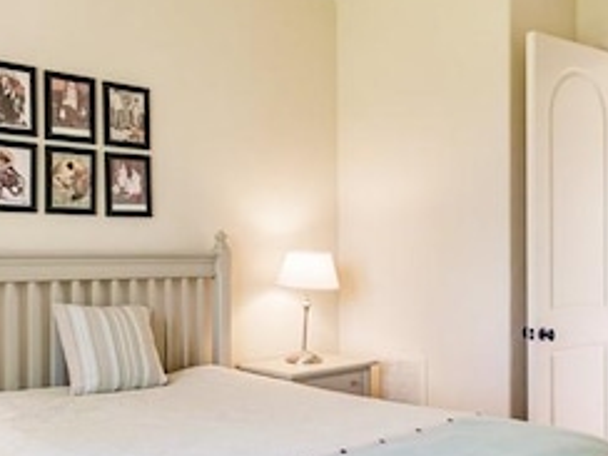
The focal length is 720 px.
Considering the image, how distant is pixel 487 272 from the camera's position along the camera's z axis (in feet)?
11.9

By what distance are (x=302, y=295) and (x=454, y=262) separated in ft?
2.87

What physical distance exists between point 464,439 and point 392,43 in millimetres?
2655

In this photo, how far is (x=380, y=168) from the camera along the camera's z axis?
416cm

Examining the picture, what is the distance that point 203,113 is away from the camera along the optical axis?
12.0 ft

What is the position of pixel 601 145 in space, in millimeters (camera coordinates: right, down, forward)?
(1515, -409, 3878)

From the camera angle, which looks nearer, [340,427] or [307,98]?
[340,427]

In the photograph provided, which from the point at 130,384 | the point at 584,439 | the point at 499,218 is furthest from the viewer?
the point at 499,218

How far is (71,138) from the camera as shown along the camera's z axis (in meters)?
3.11

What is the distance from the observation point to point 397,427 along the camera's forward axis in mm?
2181

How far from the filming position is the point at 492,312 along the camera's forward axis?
3613mm

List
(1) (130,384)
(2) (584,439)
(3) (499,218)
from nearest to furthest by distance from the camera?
1. (2) (584,439)
2. (1) (130,384)
3. (3) (499,218)

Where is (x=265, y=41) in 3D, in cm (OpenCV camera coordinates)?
(-22, -101, 401)

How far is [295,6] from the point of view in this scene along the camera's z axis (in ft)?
13.8

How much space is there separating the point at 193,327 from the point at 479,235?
4.91ft

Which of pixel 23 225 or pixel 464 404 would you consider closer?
pixel 23 225

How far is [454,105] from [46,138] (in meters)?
2.03

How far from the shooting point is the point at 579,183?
373 cm

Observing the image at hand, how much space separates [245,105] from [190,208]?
0.67 metres

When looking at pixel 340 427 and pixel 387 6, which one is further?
pixel 387 6

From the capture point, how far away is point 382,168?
4.15 metres

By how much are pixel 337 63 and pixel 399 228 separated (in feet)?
3.61

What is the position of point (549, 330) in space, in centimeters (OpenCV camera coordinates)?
(115, 49, 347)
